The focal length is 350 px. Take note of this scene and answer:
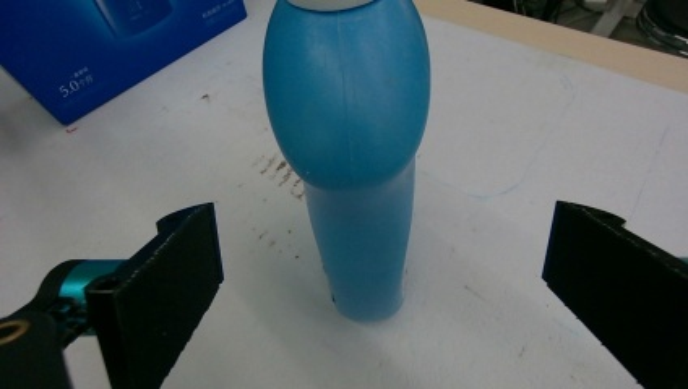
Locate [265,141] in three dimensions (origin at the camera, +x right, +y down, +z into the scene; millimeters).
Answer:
(-70, -47, 314)

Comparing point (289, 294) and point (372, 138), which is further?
point (289, 294)

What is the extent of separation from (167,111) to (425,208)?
0.895 ft

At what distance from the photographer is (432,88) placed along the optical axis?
0.335 meters

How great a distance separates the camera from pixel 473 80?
13.23 inches

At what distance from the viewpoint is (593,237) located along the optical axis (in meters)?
0.080

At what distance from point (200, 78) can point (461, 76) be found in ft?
0.896

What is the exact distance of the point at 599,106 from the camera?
30.0cm

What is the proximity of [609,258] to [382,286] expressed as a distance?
105mm

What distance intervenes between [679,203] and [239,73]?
0.394 metres

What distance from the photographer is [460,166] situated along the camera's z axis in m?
0.277

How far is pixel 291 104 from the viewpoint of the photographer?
96 millimetres

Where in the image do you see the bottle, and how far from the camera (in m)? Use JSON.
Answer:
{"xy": [349, 153], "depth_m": 0.094}

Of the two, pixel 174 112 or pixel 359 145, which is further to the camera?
pixel 174 112

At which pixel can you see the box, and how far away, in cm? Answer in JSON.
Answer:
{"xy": [122, 41], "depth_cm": 35.7}

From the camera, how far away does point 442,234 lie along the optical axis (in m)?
0.243

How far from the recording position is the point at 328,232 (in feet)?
0.437

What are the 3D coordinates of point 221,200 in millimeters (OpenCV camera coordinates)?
(-97, 5, 280)

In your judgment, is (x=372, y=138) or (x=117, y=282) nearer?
(x=117, y=282)
